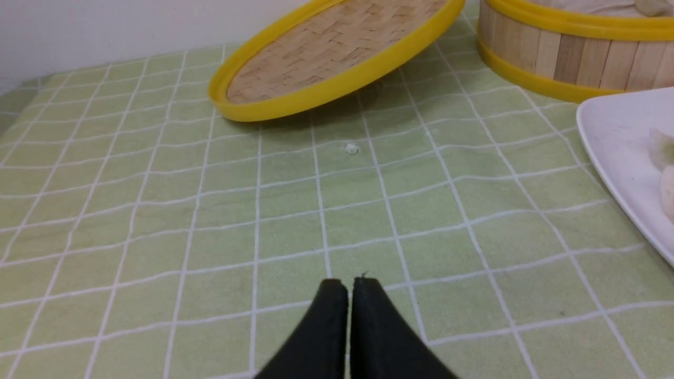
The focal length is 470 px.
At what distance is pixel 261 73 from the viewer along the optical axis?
509mm

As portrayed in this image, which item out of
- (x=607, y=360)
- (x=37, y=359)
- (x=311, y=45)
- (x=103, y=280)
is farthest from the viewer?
(x=311, y=45)

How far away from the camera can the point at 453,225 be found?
12.44 inches

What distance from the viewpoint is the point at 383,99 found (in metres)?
0.448

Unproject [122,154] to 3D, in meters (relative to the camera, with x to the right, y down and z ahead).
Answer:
(-0.199, -0.038, 0.438)

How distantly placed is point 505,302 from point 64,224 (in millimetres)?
328

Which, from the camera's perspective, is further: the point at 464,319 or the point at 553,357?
the point at 464,319

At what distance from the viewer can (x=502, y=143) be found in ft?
1.229

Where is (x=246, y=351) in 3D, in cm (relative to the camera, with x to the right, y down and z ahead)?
(-5.2, 8.8, 26.8)

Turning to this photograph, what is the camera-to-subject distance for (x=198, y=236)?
0.343 metres

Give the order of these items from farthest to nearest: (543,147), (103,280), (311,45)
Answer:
(311,45) → (543,147) → (103,280)

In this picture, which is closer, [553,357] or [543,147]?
[553,357]

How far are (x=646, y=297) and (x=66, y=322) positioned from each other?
1.123ft

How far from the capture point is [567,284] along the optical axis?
0.271 m

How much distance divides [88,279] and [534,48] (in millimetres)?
389

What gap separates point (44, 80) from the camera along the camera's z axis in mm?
583

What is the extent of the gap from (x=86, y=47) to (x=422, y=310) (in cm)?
53.3

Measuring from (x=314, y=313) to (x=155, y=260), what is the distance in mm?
266

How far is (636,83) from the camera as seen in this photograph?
0.373 metres

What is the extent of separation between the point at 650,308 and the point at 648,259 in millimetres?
35

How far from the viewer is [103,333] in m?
0.291

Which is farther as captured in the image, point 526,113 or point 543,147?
point 526,113

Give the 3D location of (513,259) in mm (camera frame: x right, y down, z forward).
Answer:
(106, 39, 290)
